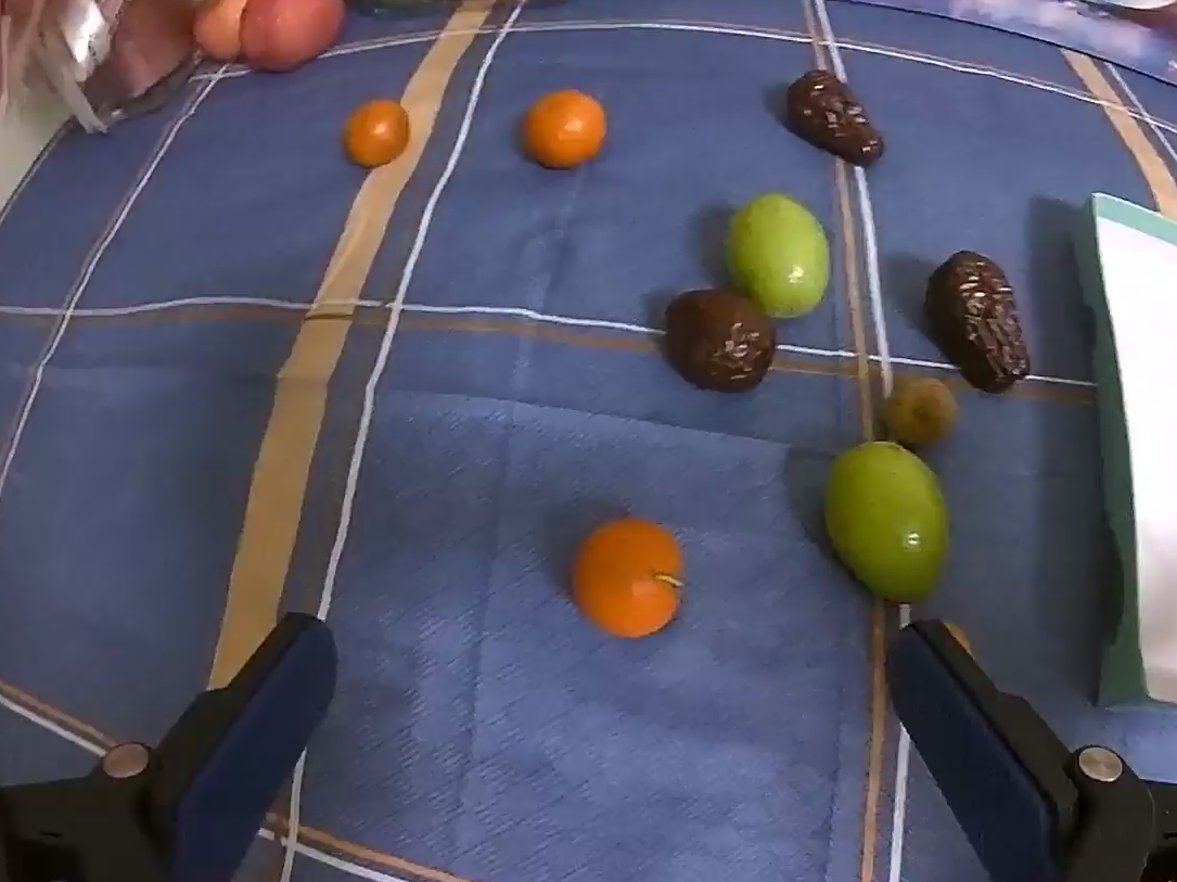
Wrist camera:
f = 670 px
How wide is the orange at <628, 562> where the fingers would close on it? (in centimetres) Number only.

3.1

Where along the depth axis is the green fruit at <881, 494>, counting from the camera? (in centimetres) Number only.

18.9

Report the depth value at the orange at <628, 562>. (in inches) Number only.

7.4

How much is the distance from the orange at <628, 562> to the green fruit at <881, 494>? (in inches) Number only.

3.1

